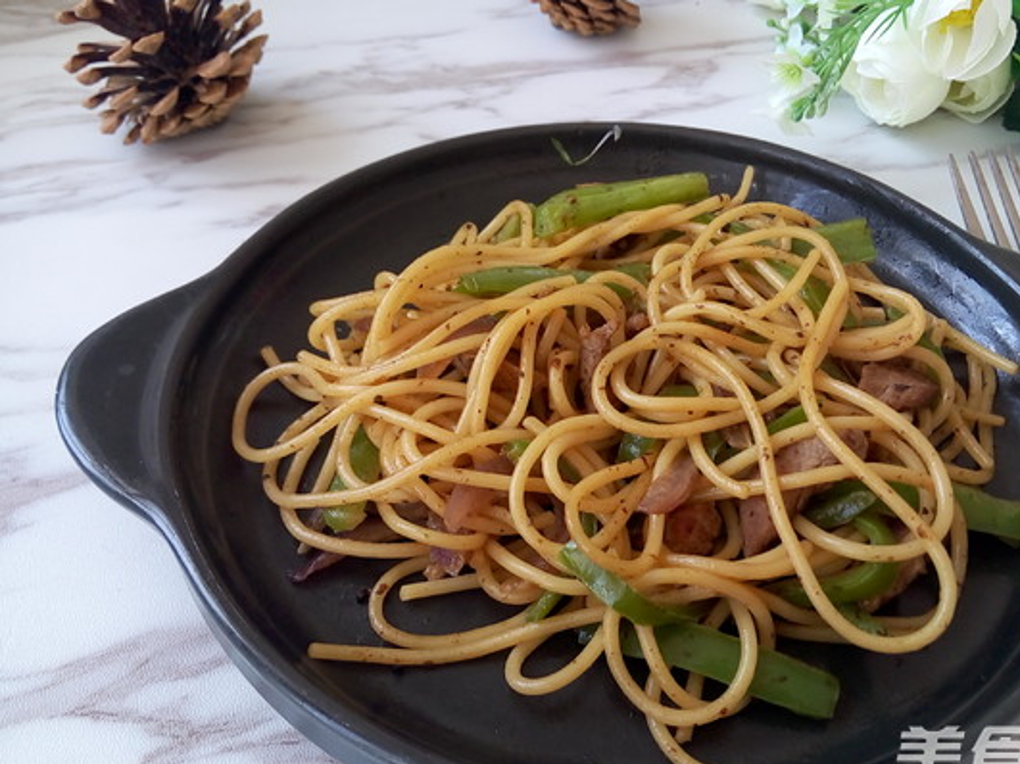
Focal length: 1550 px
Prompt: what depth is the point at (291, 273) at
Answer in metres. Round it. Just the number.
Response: 0.42

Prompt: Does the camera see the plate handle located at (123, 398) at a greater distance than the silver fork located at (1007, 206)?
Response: nope

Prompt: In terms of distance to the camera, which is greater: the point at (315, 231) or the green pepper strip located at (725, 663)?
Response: point at (315, 231)

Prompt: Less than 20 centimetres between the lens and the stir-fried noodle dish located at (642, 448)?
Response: nope

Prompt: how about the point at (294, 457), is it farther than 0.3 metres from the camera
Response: yep

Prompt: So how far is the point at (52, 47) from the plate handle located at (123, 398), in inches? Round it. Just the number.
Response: 10

